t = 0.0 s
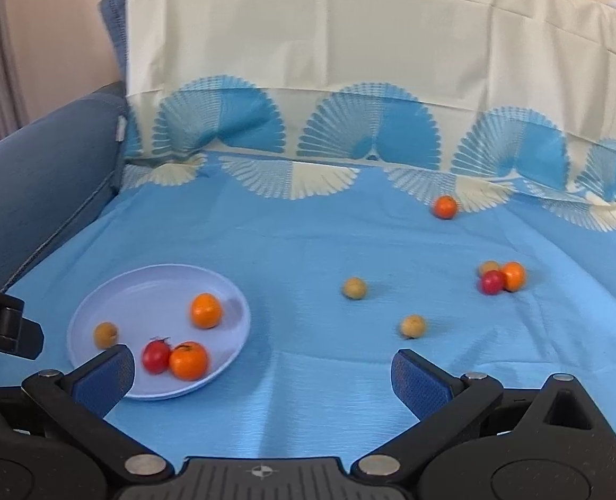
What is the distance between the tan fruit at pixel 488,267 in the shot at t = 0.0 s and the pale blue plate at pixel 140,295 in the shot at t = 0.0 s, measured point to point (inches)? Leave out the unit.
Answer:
17
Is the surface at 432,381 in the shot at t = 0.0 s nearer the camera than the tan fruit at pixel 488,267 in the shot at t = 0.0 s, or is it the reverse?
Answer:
surface at 432,381 in the shot at t = 0.0 s
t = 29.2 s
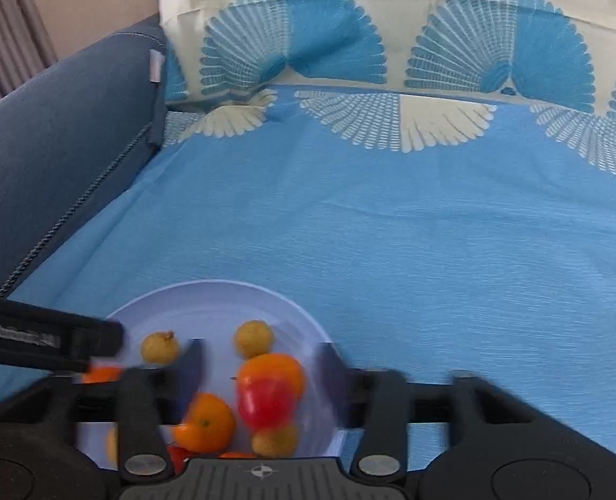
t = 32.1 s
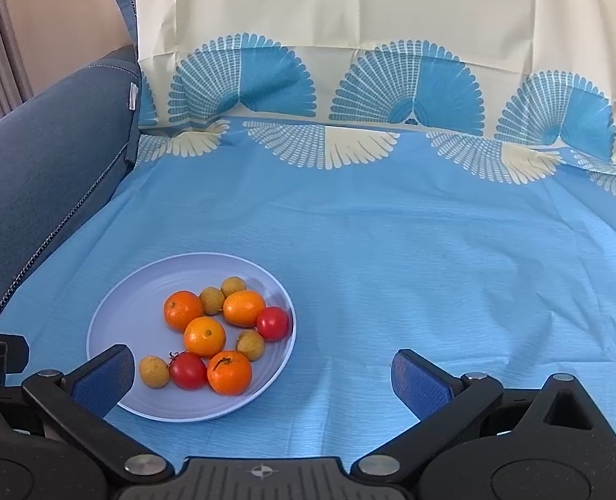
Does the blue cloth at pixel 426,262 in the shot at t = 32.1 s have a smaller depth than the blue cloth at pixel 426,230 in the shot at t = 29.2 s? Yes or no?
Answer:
No
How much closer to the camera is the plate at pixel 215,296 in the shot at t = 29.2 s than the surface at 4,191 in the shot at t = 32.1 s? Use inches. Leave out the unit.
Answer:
3
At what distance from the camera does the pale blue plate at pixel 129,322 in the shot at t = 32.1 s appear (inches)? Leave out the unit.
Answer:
14
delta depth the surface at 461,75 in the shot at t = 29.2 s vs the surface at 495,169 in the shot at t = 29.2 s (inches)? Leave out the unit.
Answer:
3
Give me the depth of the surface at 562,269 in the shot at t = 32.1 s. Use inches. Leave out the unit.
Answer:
16
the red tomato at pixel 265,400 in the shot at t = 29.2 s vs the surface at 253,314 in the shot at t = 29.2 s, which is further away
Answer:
surface at 253,314 in the shot at t = 29.2 s
